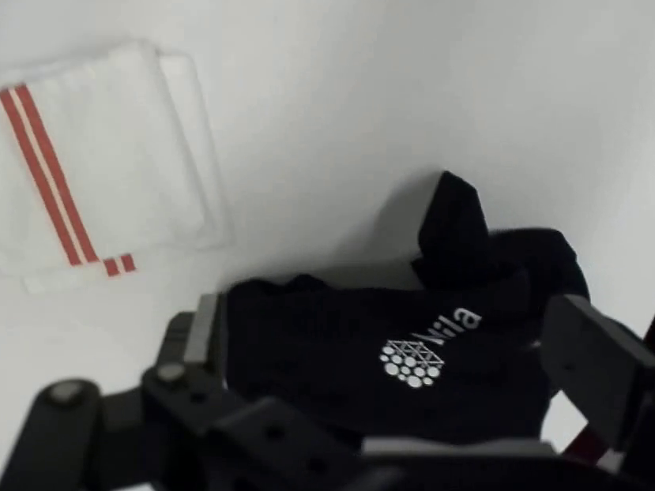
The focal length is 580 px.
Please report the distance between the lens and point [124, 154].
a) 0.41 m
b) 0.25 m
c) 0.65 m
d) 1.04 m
a) 0.41 m
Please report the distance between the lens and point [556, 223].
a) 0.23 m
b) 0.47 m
b) 0.47 m
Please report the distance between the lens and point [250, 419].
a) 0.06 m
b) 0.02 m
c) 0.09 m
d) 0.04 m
c) 0.09 m
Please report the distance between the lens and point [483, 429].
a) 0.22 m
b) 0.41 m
b) 0.41 m
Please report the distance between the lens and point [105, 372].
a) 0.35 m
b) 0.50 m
b) 0.50 m
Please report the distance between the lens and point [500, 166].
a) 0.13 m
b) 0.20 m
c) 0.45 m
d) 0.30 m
c) 0.45 m
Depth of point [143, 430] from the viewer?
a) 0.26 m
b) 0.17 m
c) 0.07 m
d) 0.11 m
d) 0.11 m
